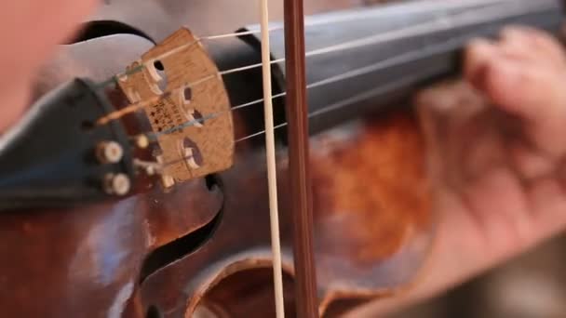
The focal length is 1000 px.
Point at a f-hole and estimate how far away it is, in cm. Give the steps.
Location: (181, 243)
Edges: (140, 283), (222, 208)
Apparent size = √((222 − 140)² + (283 − 208)²) = 111 px
True size ≈ 3.3 cm
Depth = focal length × true size / apparent size = 1000 × 3.3 / 111 = 29.7 cm
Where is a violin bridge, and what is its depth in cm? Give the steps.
Location: (182, 108)
Edges: (164, 41), (203, 175)
Apparent size = √((203 − 164)² + (175 − 41)²) = 140 px
True size ≈ 4.0 cm
Depth = focal length × true size / apparent size = 1000 × 4.0 / 140 = 28.6 cm
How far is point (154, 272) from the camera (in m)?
0.29
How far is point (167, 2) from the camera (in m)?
0.32
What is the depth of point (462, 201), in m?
0.44
